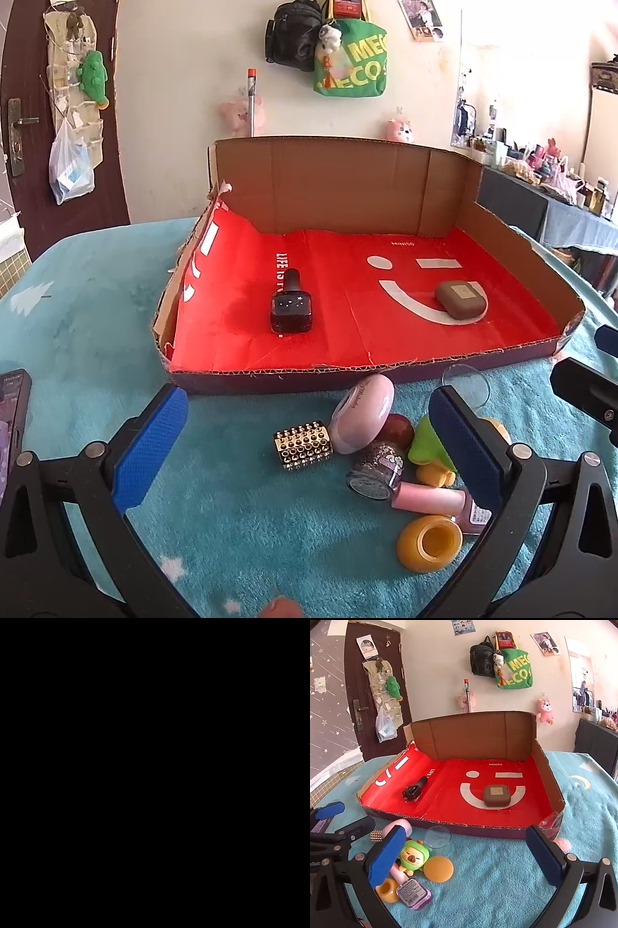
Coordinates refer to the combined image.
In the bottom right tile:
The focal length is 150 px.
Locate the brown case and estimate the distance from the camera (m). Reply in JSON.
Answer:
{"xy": [496, 795], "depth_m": 0.248}

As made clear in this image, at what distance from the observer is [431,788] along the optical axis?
317mm

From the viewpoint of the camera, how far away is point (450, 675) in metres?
1.21

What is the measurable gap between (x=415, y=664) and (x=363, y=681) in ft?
2.15

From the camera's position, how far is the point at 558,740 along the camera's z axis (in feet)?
4.12

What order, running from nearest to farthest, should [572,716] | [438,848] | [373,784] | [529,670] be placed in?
[438,848], [373,784], [529,670], [572,716]

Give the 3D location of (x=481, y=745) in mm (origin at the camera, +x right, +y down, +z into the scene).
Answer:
(48, -80, 395)

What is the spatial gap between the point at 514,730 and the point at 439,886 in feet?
1.20

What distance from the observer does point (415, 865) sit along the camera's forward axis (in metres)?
0.15

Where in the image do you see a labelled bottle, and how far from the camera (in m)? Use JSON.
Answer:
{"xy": [413, 893], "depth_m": 0.115}

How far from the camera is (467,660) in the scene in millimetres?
1082

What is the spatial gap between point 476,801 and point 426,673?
153.2cm

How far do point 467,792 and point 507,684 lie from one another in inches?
45.18

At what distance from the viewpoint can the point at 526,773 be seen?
12.93 inches

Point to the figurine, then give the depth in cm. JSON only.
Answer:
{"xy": [414, 855], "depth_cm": 15.1}

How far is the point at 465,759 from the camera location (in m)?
0.43

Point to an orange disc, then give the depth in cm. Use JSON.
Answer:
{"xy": [439, 868], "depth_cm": 14.6}

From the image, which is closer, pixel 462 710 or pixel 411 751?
pixel 411 751

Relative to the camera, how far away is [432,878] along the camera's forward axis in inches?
5.36

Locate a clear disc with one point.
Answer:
(439, 837)

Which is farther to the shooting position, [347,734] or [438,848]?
[347,734]

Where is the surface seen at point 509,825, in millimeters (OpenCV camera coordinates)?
(71, 79, 207)
